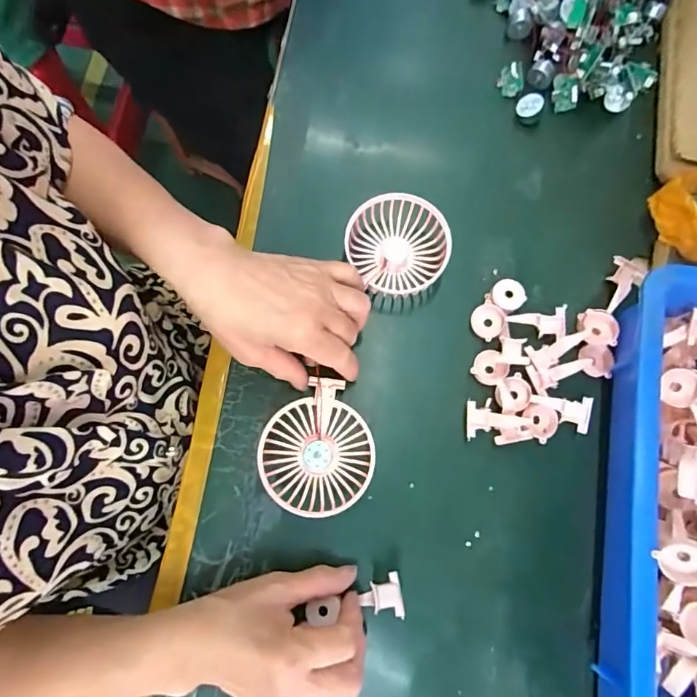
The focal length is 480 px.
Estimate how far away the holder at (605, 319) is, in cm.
40.9
